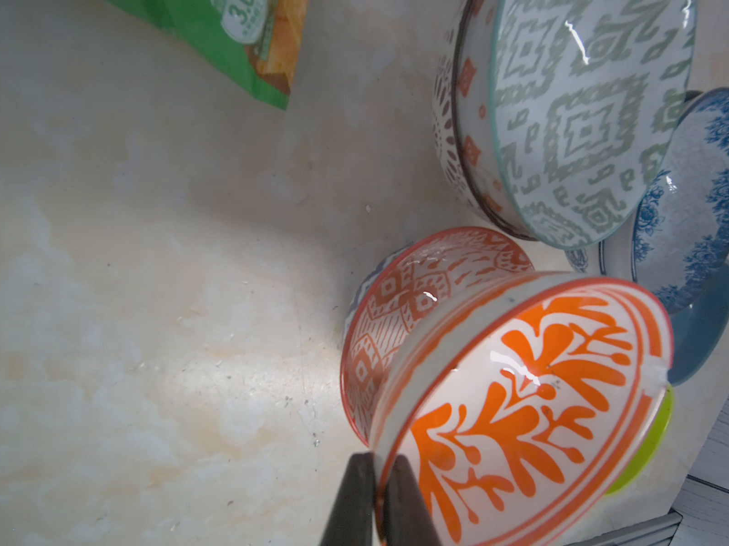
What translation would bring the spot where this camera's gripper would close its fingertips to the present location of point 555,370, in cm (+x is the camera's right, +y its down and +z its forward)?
(8.5, -1.3, 4.2)

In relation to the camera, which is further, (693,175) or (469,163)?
(693,175)

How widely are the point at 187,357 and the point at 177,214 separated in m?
0.067

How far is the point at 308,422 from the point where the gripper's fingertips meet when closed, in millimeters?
109

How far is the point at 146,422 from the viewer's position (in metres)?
0.154

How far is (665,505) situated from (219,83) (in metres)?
0.814

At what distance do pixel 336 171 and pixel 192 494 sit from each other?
7.44 inches

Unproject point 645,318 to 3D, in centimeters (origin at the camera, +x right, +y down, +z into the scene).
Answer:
(9.7, 1.5, 10.4)

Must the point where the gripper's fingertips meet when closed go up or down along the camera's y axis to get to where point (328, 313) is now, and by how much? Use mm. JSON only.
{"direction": "up", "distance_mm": 32}

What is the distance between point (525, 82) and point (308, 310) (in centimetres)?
15.9

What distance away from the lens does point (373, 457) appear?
0.083 metres

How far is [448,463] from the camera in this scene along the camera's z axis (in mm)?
133

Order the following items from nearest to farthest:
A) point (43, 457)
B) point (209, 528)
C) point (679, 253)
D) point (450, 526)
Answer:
point (450, 526)
point (43, 457)
point (209, 528)
point (679, 253)

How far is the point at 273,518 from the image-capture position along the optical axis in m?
0.196

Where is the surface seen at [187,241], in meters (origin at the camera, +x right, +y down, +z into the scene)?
(-0.082, -0.013, 0.144)

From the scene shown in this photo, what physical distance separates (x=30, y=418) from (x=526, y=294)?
0.680 feet

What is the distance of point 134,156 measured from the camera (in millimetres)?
130

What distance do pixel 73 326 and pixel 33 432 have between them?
0.051m

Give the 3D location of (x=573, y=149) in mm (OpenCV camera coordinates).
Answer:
(113, -62, 167)

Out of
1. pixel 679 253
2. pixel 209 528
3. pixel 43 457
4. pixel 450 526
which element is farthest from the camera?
pixel 679 253

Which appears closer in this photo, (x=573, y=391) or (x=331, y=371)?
(x=573, y=391)

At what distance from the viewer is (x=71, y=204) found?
12.6 centimetres

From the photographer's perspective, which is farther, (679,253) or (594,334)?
(679,253)

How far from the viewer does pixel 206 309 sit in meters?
0.153

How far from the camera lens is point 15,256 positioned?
122 mm

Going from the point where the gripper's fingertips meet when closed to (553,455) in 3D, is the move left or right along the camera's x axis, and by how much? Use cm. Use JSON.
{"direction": "right", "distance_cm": 8.4}

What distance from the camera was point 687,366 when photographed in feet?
0.960
